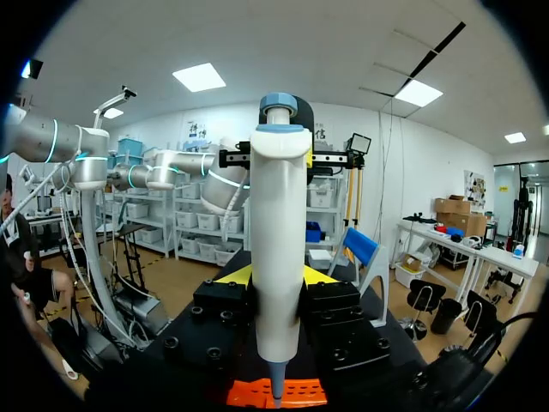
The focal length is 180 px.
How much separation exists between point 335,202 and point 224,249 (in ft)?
5.62

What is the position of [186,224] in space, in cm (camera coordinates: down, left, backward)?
(34.2, 131.6, -235.0)

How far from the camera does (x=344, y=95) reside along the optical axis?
7.480 feet

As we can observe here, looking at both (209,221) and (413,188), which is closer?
(209,221)

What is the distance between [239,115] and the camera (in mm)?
2747

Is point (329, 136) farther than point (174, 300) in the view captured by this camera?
Yes

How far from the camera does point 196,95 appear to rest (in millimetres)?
2378

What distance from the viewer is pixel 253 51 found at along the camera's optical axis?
4.788ft

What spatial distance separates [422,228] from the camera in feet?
5.83

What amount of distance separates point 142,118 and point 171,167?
370.5cm

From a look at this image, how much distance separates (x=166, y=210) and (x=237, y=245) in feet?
4.74

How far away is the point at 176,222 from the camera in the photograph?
245.2 cm

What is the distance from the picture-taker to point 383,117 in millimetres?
2534

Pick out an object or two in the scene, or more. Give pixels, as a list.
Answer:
- orange bin [296, 394]
- white pipette [276, 249]

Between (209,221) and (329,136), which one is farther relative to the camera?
(329,136)

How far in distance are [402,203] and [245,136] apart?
2872 millimetres

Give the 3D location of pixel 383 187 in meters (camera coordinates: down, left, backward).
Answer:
(-0.213, -1.705, -2.597)

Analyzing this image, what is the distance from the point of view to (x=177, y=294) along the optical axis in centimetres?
153.3
